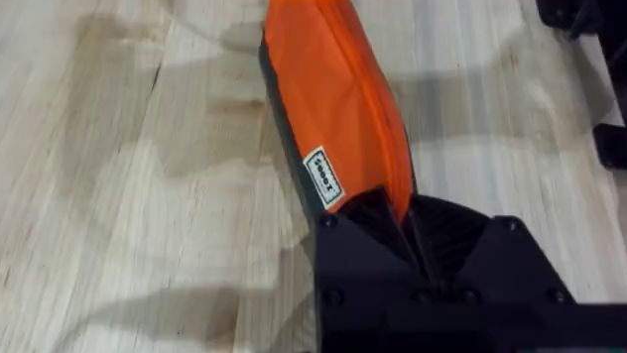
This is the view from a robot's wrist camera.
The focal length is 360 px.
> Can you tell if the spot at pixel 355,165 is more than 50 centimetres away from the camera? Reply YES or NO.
NO
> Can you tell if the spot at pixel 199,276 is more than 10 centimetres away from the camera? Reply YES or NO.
YES
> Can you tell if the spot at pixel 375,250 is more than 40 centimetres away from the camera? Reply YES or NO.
NO
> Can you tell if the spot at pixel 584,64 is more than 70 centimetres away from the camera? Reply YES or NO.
NO
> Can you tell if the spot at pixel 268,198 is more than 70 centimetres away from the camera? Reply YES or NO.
NO
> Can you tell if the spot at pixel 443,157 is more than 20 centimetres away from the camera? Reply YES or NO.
YES
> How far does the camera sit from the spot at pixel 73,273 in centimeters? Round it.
23 centimetres
